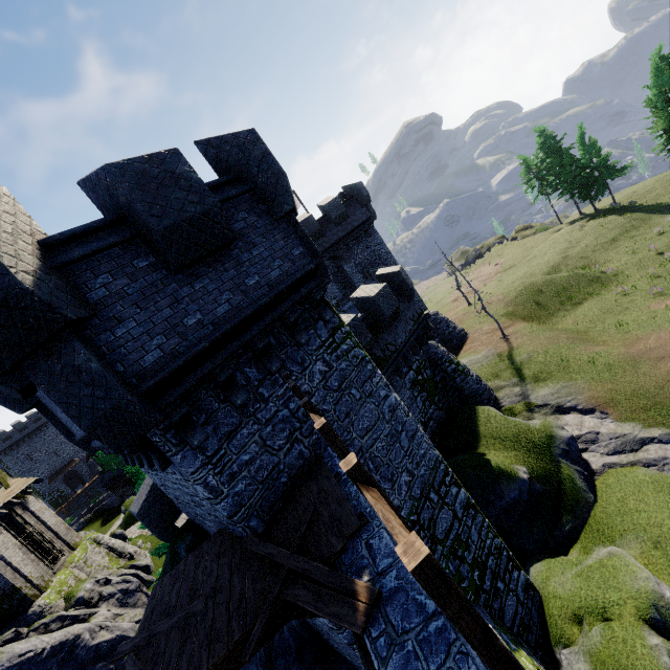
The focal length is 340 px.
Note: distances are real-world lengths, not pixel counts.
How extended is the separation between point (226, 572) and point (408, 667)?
380 cm

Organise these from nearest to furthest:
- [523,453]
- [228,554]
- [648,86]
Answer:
[228,554]
[523,453]
[648,86]

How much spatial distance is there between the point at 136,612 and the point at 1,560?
8.35m

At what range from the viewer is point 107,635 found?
17.9 m

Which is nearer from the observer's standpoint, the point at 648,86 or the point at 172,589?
the point at 172,589

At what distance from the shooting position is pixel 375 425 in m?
8.39

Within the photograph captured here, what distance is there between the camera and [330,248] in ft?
86.2

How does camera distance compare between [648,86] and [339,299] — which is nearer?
[339,299]

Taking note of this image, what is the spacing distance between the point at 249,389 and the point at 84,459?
82.5m

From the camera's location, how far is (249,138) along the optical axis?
7148mm

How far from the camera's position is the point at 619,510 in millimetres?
11602

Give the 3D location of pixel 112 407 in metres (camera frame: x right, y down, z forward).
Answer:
(-3.20, 1.05, 4.82)

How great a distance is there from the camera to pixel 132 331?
5180 millimetres

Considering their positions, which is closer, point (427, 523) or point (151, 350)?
point (151, 350)

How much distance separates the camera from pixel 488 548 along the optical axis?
32.3ft

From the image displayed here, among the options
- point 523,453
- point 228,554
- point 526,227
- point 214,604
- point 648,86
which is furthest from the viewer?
point 526,227

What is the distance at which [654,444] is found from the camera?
13352 millimetres

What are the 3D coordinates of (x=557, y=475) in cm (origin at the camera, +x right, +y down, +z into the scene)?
(904, 572, 1361)

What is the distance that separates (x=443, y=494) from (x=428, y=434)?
850cm

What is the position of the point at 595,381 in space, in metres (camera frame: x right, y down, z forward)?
(13.10, 2.35, 16.88)

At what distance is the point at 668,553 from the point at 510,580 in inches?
167

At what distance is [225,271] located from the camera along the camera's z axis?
6.44 meters

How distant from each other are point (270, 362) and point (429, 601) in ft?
15.4
